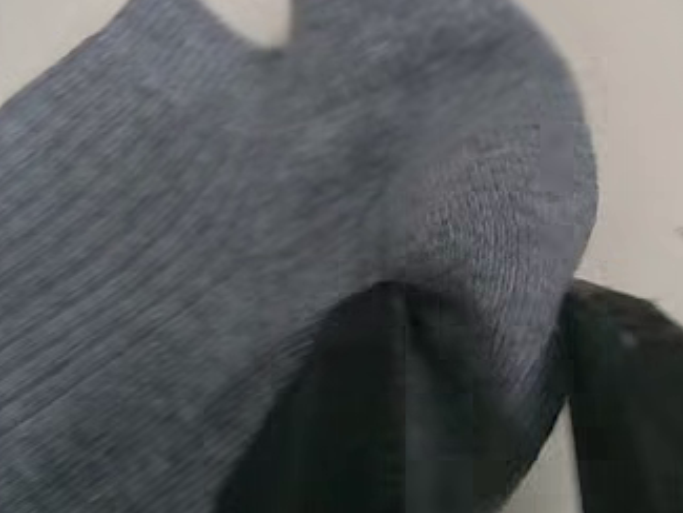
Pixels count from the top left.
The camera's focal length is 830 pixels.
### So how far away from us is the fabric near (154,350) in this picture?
101 millimetres

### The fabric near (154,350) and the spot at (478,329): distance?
39 millimetres

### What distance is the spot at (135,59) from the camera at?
120 millimetres

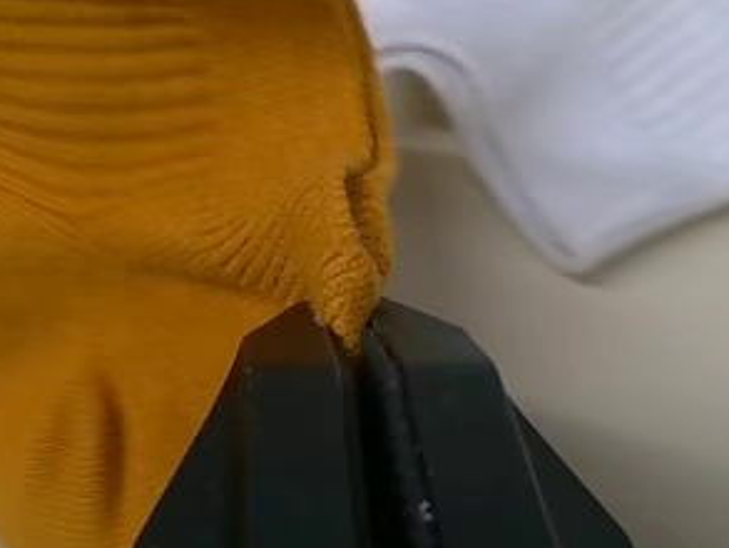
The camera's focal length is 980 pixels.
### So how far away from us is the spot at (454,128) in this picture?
152 millimetres

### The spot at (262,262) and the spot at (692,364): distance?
59 millimetres

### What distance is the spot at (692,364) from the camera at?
132 millimetres

